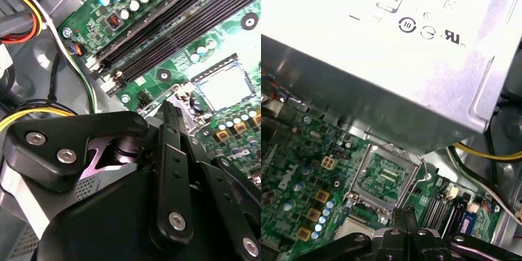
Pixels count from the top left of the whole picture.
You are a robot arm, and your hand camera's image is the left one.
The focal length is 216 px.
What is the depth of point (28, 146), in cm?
6.8
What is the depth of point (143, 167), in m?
0.104
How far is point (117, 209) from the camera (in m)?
0.066
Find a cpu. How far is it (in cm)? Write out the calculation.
Position in the image: (226, 87)
Edges: (207, 99), (244, 79)
Size in pixels = sqrt((244 - 207)^2 + (99 - 79)^2) = 42 px
Physical size ≈ 3.3 cm
Distance = focal length * physical size / size in pixels = 216 * 3.3 / 42 = 17.0 cm
